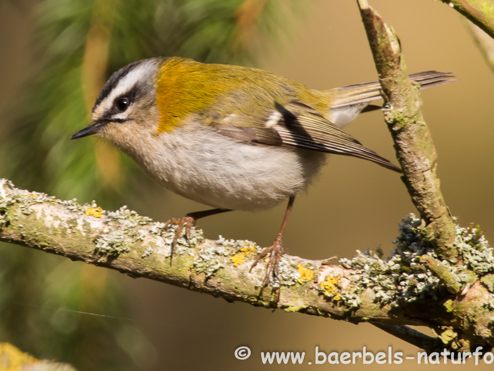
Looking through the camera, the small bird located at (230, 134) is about 17 cm away.
